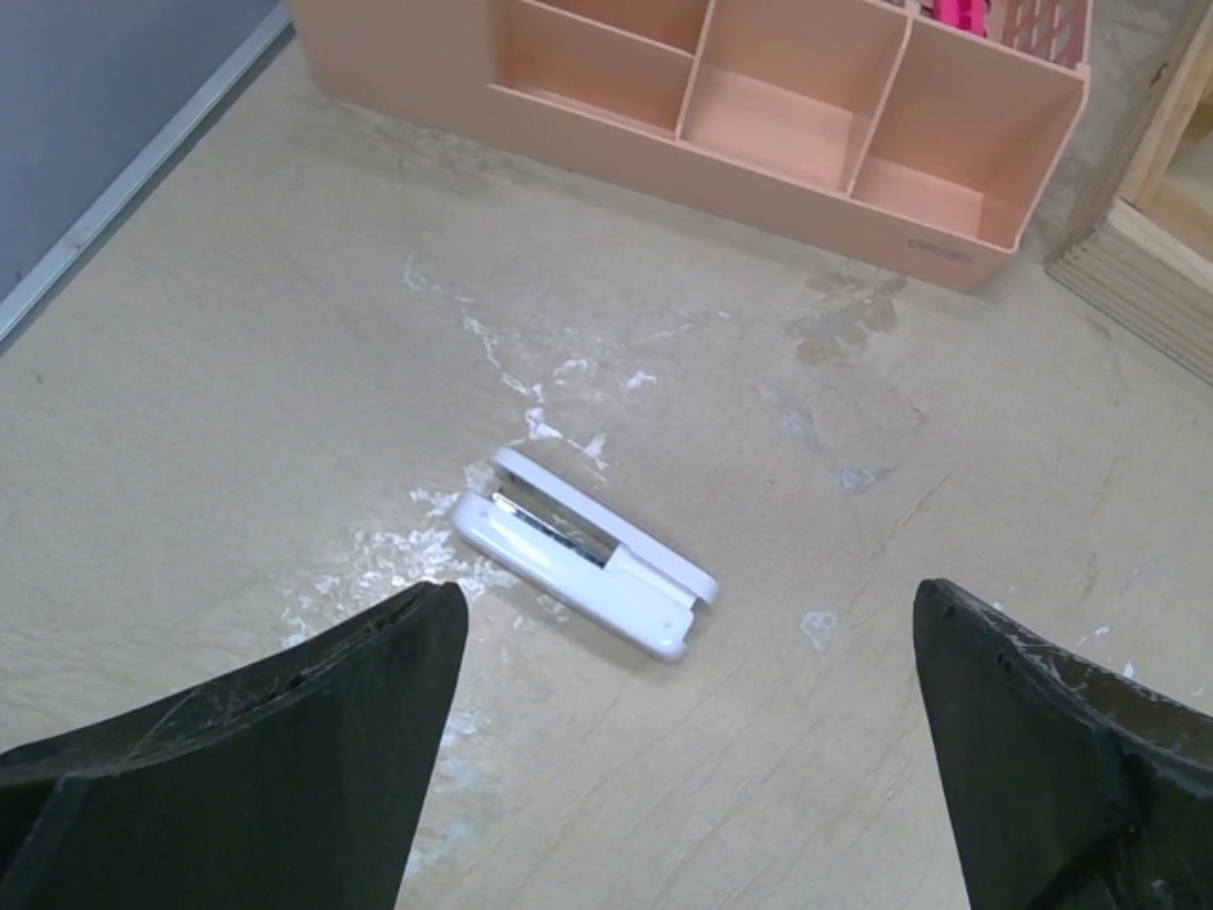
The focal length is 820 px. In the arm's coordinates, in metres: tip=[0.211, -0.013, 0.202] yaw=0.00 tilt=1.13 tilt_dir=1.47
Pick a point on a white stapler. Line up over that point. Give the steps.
White stapler: at (567, 545)
Going straight down, the gripper lands at: (610, 659)
Error right in the picture ~ -0.020 m
Error up in the picture ~ 0.041 m
Picture right, in the arm's axes = (cos(yaw), sin(yaw)) = (cos(0.00), sin(0.00)) = (1.000, 0.000)
Picture up, in the arm's axes = (-sin(yaw), cos(yaw)) = (0.000, 1.000)
Move = error right * picture right + error up * picture up = -0.020 * (1.000, 0.000) + 0.041 * (0.000, 1.000) = (-0.020, 0.041) m
Target = tip + move = (0.211, -0.013) + (-0.020, 0.041) = (0.191, 0.028) m
Length of the move = sqrt((-0.020)**2 + 0.041**2) = 0.046 m
Lined up before the move (within 0.02 m)? 0.046 >= 0.02, so no
